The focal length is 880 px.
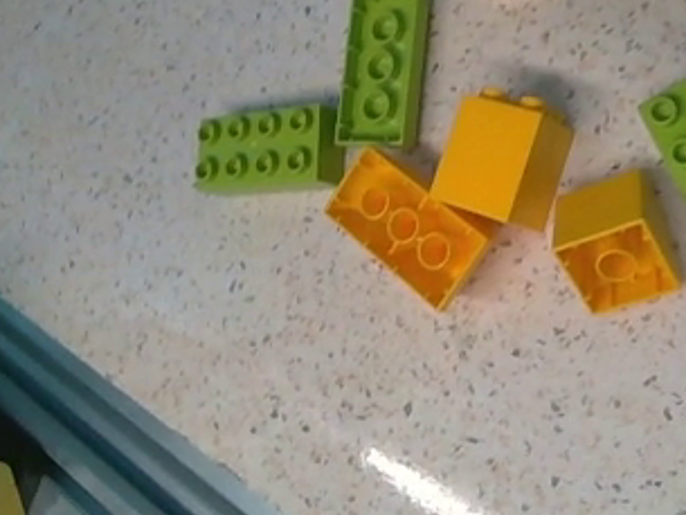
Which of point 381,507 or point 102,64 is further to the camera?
point 102,64

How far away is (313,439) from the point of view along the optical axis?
359 millimetres

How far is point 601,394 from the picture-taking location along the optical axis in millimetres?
294

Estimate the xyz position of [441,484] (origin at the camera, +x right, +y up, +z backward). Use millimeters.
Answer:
(37, -82, -325)

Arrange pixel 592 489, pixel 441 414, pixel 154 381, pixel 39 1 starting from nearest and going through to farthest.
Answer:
pixel 592 489
pixel 441 414
pixel 154 381
pixel 39 1

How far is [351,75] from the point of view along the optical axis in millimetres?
353

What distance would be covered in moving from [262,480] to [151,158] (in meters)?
0.159

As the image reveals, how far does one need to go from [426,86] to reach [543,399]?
0.421 ft

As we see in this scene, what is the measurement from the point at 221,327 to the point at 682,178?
8.14 inches

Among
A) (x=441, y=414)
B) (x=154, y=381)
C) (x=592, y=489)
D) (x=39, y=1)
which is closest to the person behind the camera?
(x=592, y=489)

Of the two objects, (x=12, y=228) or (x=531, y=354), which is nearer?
(x=531, y=354)

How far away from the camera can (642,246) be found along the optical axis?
282mm

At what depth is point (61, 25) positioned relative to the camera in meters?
0.477

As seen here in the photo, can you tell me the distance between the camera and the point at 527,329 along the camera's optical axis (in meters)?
0.312

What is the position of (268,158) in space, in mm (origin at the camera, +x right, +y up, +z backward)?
(-29, 40, -357)

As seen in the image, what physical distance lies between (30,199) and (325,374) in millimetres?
208

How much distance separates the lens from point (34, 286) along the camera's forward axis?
46.4 cm

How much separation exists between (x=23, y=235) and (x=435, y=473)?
0.861 ft

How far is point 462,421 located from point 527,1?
0.520ft

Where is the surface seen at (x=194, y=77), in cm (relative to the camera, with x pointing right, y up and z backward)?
(-6.9, 8.5, -41.7)

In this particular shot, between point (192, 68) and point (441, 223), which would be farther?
point (192, 68)

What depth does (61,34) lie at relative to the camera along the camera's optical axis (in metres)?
0.476

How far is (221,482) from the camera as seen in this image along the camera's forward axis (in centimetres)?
38.6
